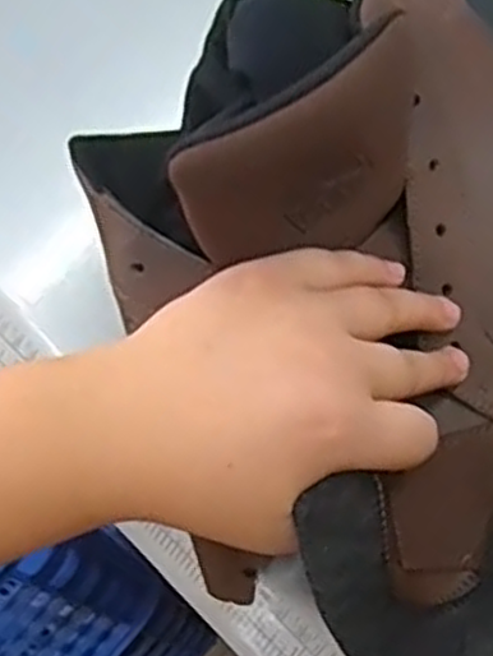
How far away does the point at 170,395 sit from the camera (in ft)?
0.917

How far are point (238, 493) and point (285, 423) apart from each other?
0.028 metres

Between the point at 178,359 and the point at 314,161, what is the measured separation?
7.9 cm

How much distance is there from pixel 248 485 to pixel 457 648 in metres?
0.114

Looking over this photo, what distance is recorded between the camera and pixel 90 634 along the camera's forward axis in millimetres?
738

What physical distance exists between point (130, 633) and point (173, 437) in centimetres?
54.2

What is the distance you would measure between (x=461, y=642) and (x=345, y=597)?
6.1 cm

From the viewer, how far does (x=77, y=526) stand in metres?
0.286

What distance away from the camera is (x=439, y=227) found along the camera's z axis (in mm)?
348

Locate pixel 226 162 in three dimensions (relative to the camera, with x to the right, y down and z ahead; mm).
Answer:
(-5, -49, 281)

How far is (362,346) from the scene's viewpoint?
0.966ft

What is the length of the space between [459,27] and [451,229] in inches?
2.92

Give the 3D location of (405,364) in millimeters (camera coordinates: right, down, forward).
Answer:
(56, 13, 310)

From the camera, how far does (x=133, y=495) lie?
0.280 meters

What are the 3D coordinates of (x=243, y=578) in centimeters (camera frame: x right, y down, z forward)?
(-0.1, 9.2, 31.7)

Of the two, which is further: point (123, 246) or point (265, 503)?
point (123, 246)

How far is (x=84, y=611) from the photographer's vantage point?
66.8cm

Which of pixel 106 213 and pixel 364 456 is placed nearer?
pixel 364 456

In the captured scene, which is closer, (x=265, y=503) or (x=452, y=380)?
(x=265, y=503)

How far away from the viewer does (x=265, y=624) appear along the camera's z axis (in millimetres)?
347

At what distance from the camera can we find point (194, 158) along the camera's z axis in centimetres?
27.5
